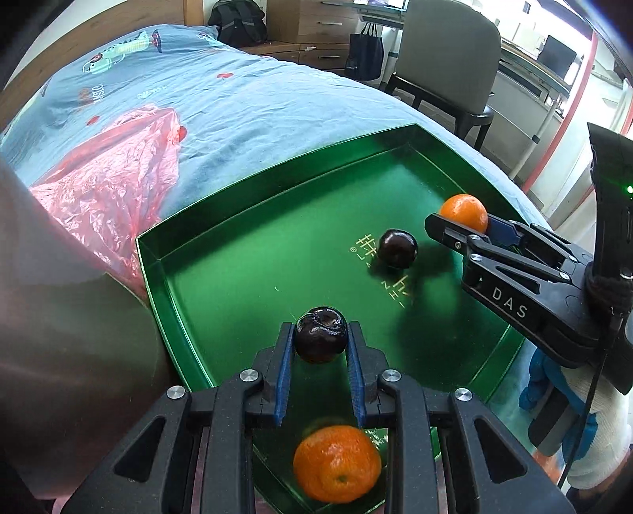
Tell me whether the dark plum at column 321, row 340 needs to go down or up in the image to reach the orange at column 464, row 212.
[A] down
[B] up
[B] up
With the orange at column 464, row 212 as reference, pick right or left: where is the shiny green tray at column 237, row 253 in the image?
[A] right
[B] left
[B] left
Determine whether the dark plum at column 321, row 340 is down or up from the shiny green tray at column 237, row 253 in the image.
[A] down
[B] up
[A] down
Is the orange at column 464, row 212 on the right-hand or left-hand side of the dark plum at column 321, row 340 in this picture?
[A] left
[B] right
[B] right
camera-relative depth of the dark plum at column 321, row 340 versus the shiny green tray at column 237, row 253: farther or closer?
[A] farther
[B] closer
[B] closer
